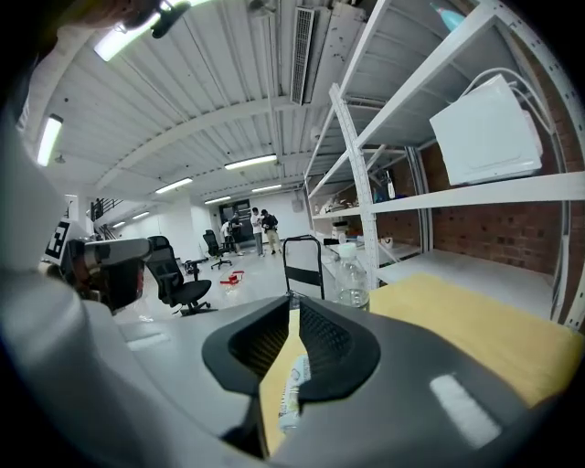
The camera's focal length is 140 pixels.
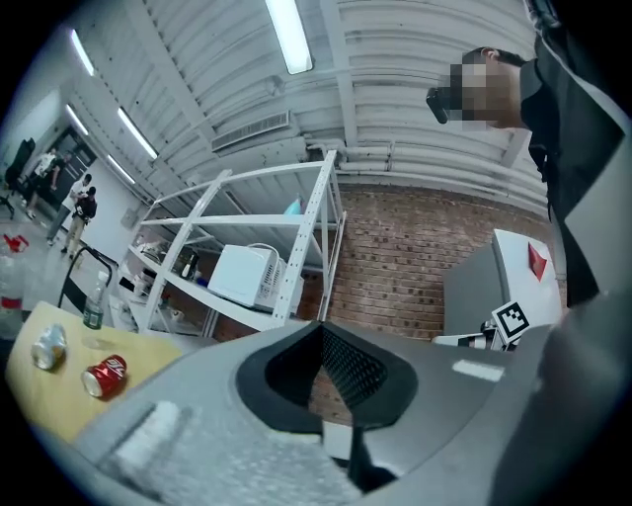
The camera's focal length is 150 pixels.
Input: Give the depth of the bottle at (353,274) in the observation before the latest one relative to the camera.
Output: 0.2 m
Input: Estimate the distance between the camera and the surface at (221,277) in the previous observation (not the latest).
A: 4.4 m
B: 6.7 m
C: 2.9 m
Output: C
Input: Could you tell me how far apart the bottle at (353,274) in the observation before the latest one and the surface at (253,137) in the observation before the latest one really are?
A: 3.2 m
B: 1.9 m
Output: A
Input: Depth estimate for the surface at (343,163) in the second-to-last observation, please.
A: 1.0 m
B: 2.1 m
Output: A
